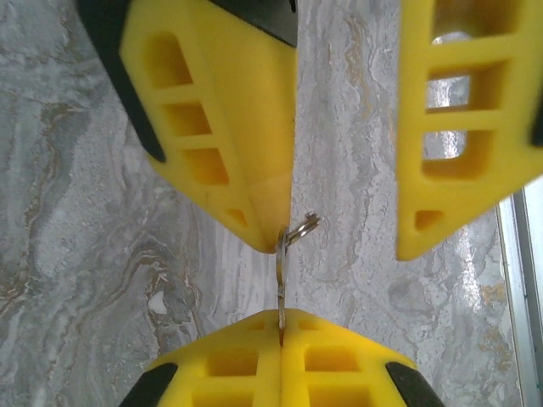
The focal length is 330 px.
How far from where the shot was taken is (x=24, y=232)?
324mm

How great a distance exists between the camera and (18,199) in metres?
0.32

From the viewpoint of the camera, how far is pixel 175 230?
29.5cm

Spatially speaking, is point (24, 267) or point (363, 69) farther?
point (24, 267)

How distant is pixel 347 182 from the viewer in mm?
266

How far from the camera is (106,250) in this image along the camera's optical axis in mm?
310

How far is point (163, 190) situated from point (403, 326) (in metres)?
0.23

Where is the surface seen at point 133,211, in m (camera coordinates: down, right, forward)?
(0.007, -0.129, 0.301)

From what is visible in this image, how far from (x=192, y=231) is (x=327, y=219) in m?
0.12

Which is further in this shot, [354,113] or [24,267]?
[24,267]

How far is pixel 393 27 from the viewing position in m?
0.25

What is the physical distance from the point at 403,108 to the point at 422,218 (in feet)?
0.08

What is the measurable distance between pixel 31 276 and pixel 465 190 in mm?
393

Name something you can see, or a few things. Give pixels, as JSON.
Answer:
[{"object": "small metal key", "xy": [281, 284]}]

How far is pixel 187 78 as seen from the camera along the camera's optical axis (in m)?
0.07

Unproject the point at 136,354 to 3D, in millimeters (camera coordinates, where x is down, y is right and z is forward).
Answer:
(144, -133, 316)

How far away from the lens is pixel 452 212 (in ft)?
0.20
